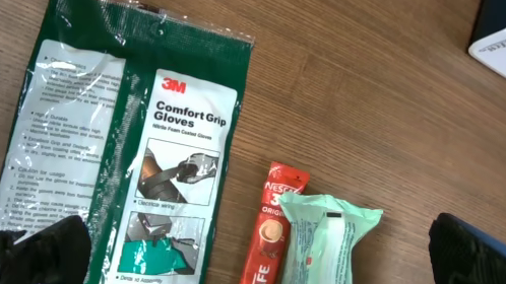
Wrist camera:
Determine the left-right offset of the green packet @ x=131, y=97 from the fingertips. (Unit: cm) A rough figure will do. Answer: Left: 8 centimeters.
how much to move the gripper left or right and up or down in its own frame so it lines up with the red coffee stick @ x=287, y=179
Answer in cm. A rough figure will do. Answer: Right: 2 centimeters, down: 8 centimeters.
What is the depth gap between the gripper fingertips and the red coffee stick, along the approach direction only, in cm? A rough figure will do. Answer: Approx. 13 centimeters.
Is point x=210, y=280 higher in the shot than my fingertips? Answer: No.
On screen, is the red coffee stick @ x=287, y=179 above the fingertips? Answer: Yes.
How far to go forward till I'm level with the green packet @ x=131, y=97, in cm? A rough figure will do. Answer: Approx. 13 centimeters.
